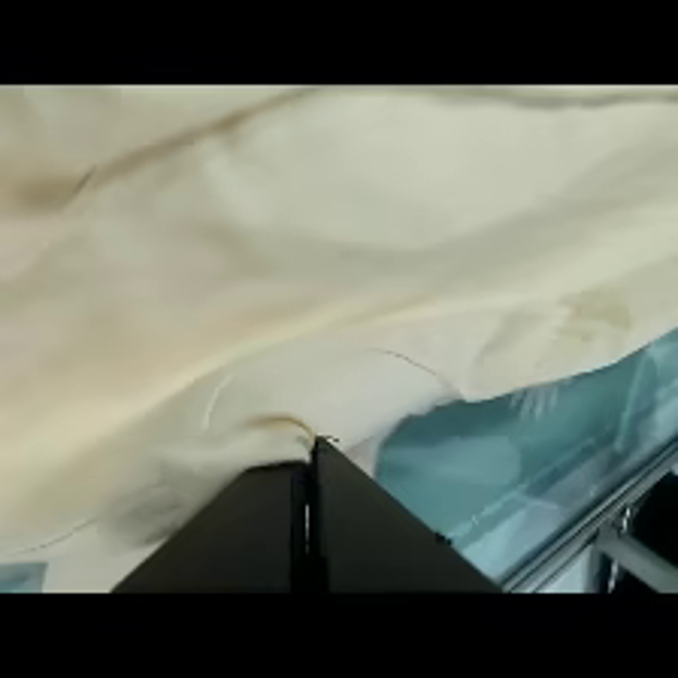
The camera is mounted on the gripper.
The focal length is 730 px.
- Work out how far point (549, 449) is from the camera's viewpoint. [millimeters]
- 516 mm
- How far back from the lens is point (494, 570)? [millimeters]
- 505 mm
- Point (534, 552) is how far from point (494, 570)? [millimeters]
- 55 mm
- Point (516, 500) and point (549, 449): distance? [millimeters]
- 47 mm
- What's the 3D distance point (579, 404) to point (470, 485)? [millimeters]
- 134 mm
